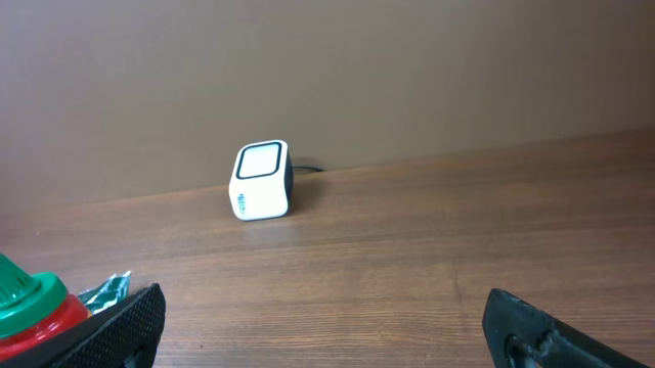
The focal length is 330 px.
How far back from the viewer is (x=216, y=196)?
0.628m

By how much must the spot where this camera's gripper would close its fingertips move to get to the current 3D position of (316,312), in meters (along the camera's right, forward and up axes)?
(-0.007, 0.236, -0.094)

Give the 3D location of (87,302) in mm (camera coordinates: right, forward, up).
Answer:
(-282, 391, -142)

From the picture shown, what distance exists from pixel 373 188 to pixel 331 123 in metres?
0.143

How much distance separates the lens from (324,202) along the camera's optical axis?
0.527 meters

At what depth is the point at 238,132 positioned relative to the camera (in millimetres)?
619

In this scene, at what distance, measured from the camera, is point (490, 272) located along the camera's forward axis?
33.3cm

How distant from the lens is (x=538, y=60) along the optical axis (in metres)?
0.507

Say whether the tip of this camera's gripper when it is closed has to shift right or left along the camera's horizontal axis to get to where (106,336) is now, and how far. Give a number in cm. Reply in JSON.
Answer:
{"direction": "left", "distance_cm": 4.6}

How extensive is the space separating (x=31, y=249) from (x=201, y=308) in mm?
437

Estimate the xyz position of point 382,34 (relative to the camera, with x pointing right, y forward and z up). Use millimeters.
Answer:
(90, 515, 232)

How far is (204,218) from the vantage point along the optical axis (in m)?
0.561

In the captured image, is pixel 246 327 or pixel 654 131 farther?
pixel 654 131

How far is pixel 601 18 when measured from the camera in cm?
47.3

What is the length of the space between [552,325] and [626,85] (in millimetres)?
633

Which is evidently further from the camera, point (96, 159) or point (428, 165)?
point (96, 159)

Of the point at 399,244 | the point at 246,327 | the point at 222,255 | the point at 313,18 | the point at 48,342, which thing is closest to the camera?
the point at 48,342

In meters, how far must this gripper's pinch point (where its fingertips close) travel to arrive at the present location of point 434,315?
0.244

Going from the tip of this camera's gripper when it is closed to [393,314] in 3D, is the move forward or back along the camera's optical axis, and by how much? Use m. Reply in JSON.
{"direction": "forward", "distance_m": 0.215}

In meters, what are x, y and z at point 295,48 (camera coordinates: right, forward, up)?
(-0.048, 0.540, 0.219)

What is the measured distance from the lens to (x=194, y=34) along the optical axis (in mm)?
547

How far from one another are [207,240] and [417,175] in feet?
1.136

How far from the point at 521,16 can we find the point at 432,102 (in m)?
0.170

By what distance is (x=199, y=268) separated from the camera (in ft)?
1.425

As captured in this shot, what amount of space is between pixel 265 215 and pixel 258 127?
0.603 feet

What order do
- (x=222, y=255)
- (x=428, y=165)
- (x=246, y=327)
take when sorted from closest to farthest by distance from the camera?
1. (x=246, y=327)
2. (x=222, y=255)
3. (x=428, y=165)
